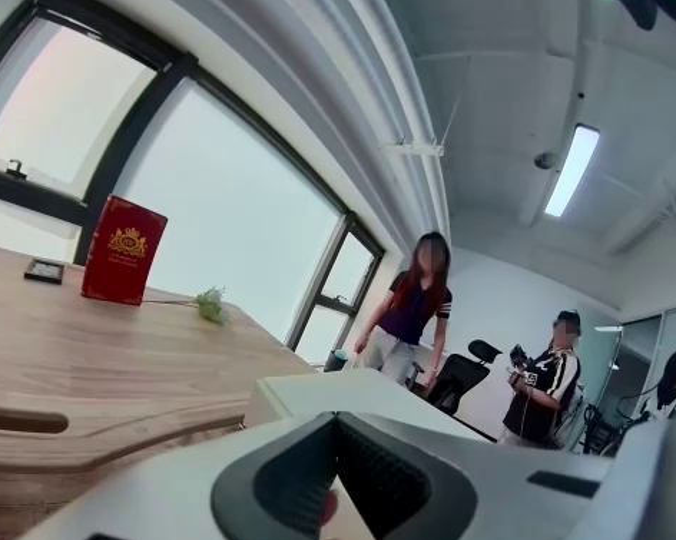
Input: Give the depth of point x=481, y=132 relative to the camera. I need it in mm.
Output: The depth is 1903 mm.
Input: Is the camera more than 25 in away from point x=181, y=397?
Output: no
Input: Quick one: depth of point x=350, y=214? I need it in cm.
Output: 203.7 cm, roughly.
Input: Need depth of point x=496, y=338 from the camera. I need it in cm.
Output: Roughly 243.9 cm.
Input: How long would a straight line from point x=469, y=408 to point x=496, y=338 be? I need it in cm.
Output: The distance is about 102.2 cm.
